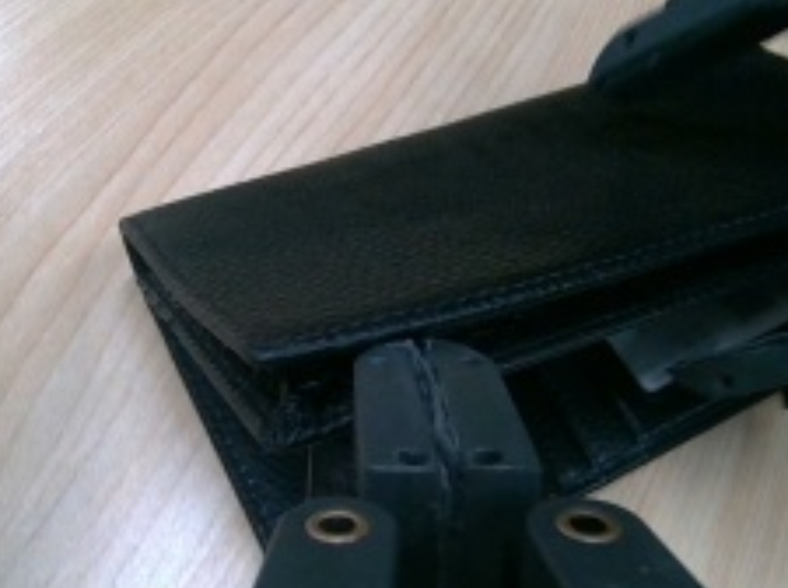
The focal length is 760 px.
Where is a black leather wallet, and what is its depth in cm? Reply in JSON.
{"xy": [590, 211], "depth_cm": 13.6}
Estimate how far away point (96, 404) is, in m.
0.165
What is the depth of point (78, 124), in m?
0.203
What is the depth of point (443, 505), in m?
0.078
